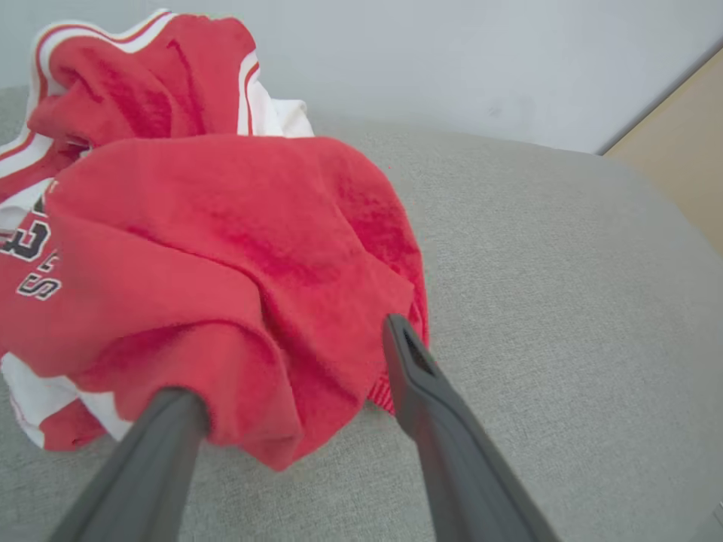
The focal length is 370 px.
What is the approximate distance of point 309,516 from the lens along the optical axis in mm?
155

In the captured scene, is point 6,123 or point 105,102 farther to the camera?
point 6,123

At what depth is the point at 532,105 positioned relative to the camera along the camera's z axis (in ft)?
2.323

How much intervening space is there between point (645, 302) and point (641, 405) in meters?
0.113

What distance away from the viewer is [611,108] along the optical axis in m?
0.742

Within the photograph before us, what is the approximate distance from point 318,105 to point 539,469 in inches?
22.78

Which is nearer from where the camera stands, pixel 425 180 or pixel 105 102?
pixel 105 102

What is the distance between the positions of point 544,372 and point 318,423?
18.0cm

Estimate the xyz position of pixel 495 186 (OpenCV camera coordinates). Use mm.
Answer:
(128, -82, 381)

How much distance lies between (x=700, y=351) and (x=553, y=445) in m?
0.201

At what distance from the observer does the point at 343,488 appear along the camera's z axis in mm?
165

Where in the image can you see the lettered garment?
(226,263)

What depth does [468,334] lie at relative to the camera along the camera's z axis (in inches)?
9.67

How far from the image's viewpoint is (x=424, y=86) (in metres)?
0.640

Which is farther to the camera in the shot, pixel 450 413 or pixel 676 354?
pixel 676 354

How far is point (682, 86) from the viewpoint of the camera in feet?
2.405

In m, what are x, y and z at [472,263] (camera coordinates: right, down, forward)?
(0.084, -0.005, 0.294)

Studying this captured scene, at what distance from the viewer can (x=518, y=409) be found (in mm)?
223
